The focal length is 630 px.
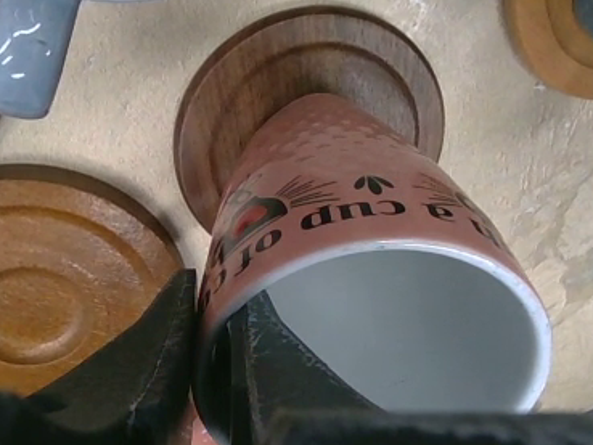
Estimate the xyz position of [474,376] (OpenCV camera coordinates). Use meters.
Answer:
(0.039, 0.033, 0.142)

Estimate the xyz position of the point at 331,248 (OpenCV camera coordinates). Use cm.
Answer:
(0.6, 0.4, 10.6)

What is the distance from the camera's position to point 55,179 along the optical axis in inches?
7.31

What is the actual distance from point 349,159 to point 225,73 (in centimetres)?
6.9

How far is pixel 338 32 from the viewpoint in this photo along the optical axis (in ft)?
0.606

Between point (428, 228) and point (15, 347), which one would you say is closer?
point (428, 228)

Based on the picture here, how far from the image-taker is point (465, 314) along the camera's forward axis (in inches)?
5.72

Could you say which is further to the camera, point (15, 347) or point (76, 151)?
point (15, 347)

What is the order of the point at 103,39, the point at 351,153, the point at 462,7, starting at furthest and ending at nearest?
the point at 462,7
the point at 103,39
the point at 351,153

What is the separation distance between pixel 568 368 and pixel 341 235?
0.231m

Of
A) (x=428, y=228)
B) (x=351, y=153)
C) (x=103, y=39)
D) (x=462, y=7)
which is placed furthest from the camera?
(x=462, y=7)

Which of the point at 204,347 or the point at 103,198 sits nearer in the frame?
the point at 204,347

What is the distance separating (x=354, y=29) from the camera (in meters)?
0.185

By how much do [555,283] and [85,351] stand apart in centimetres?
18.8

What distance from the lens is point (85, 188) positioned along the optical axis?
0.189 m

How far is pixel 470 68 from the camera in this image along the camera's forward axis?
0.684 feet

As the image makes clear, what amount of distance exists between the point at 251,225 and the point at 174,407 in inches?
1.90

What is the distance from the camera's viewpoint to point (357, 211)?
0.112 metres

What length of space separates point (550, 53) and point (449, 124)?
0.039m

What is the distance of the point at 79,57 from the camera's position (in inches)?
6.93

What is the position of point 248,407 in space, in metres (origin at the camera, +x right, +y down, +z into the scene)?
(-0.006, 0.021, 0.073)

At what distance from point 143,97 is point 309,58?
0.052 meters

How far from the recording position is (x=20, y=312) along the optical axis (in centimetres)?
20.8
